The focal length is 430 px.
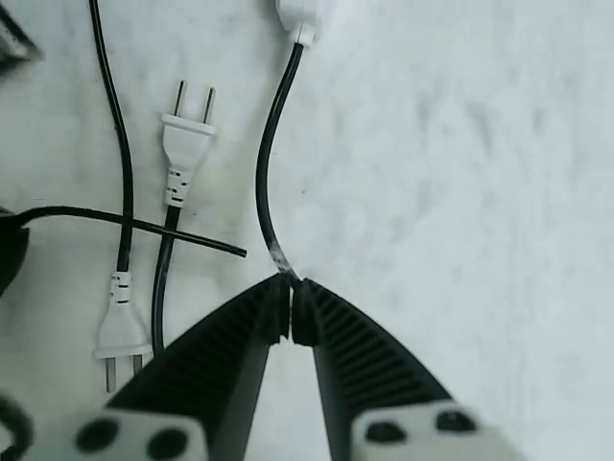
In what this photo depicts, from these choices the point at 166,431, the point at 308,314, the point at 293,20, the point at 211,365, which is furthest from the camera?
the point at 293,20

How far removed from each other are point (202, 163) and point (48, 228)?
78mm

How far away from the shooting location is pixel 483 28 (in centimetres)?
18.4

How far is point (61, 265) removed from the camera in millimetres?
200

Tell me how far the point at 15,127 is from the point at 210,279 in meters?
0.112

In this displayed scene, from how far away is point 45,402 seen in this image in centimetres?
20.6

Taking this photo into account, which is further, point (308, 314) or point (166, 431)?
point (308, 314)

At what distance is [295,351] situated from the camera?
7.79 inches

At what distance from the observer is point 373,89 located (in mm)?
188

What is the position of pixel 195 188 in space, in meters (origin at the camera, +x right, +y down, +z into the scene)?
(-0.054, -0.019, 0.194)

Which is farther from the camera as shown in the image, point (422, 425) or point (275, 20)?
point (275, 20)

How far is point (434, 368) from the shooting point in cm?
19.5

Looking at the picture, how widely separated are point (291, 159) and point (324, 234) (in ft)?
0.120

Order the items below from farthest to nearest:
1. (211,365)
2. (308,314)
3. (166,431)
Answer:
1. (308,314)
2. (211,365)
3. (166,431)

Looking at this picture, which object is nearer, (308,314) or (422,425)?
(422,425)

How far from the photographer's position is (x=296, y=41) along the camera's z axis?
0.602 ft

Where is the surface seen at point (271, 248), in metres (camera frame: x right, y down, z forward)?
(-0.019, 0.008, 0.187)

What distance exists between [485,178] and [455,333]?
7.0cm

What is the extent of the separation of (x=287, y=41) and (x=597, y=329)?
0.185 meters

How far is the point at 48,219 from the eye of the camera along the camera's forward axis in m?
0.199

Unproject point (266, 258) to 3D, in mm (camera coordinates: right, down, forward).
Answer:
(-22, 13, 196)

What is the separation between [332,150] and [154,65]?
8.7 cm

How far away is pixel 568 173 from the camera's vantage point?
187 millimetres
